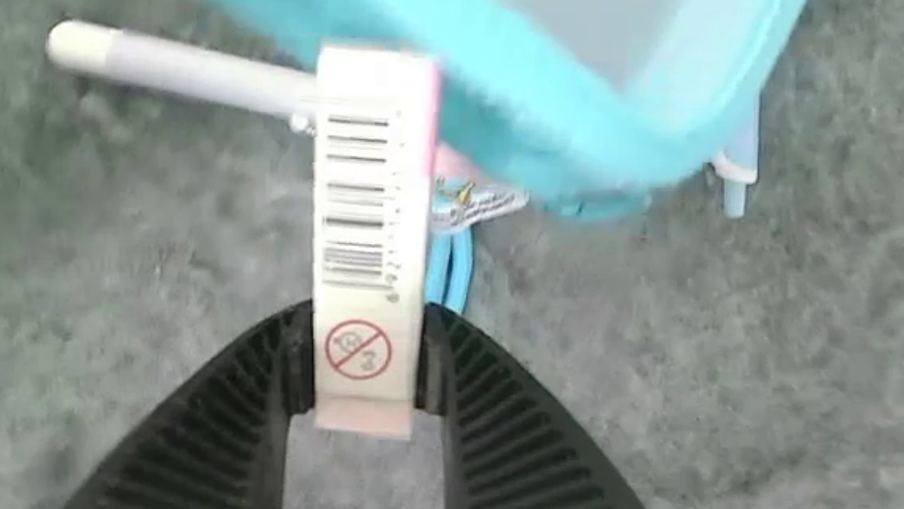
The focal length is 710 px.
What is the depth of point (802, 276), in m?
0.21
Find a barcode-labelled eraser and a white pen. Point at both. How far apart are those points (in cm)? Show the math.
Barcode-labelled eraser: pixel (363, 227), depth ≈ 10.4 cm
White pen: pixel (178, 70), depth ≈ 18.2 cm
Difference in the image plane ≈ 6.5 cm
Depth difference = 18.2 − 10.4 = 7.8 cm
Total distance = √(difference in the image plane² + depth difference²) = √(6.5² + 7.8²) = 10.2 cm
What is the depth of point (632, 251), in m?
0.21
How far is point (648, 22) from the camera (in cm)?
18.6
